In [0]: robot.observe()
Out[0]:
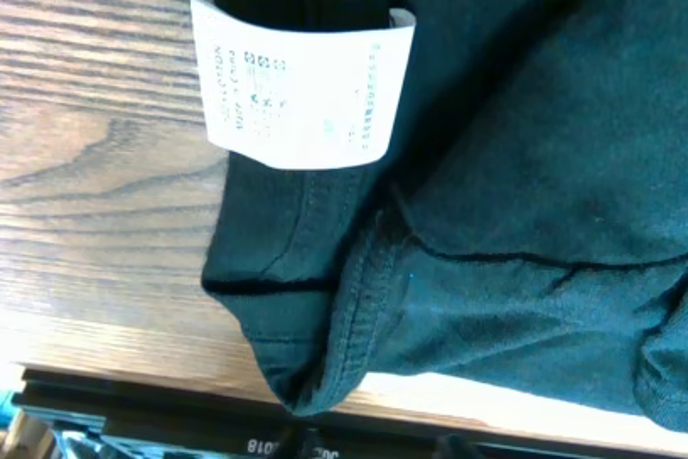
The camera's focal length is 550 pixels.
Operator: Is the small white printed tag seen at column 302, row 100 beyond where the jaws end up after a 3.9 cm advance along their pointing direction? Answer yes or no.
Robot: No
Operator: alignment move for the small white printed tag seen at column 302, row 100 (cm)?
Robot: 1.2 left; 5.6 up
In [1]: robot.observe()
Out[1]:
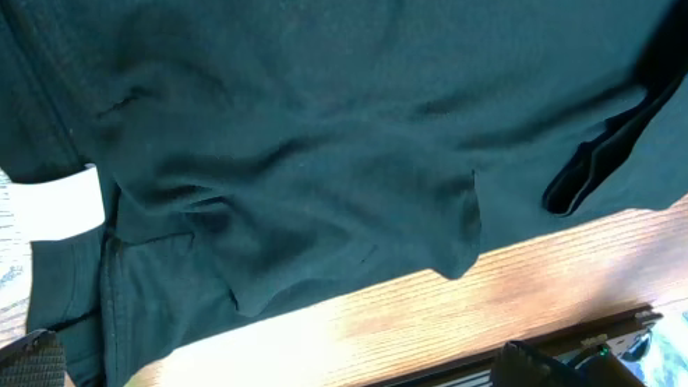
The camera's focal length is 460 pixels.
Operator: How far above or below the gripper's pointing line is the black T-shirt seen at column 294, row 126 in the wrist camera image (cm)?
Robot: 0.9 up
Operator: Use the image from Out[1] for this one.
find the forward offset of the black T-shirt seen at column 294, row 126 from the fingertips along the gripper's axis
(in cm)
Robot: 13.2
